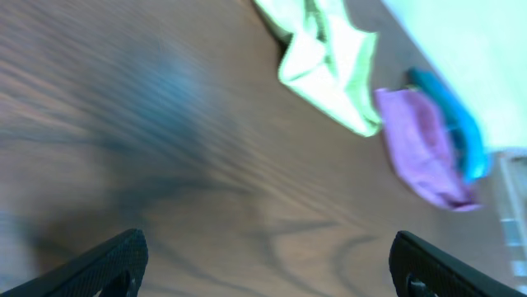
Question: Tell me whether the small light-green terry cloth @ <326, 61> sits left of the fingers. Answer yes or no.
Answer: no

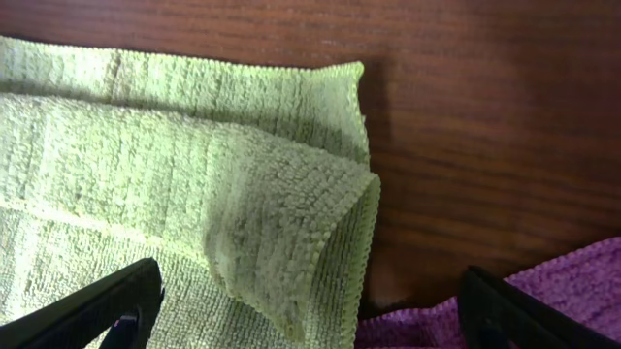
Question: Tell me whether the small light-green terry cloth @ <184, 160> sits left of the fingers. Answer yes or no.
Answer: yes

